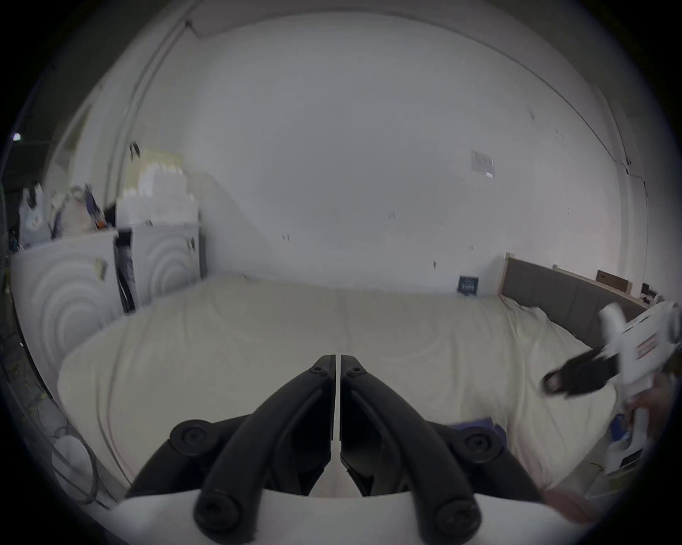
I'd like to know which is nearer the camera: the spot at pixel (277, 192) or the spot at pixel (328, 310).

The spot at pixel (328, 310)

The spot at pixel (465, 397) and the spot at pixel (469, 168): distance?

139.2 cm

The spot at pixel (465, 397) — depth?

36.4 cm

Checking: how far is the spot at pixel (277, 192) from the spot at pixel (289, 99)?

70.2 cm

